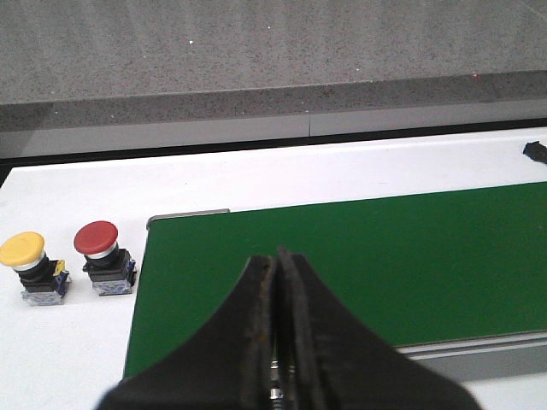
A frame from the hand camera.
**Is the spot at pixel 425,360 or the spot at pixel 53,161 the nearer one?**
The spot at pixel 425,360

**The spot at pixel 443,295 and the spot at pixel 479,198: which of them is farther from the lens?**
The spot at pixel 479,198

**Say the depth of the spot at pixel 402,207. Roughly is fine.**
About 40 cm

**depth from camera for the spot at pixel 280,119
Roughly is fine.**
About 57 cm

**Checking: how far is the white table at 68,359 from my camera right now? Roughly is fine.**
About 38 cm

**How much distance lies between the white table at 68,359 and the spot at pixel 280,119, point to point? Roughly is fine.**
About 36 cm

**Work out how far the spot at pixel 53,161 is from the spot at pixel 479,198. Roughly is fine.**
About 54 cm

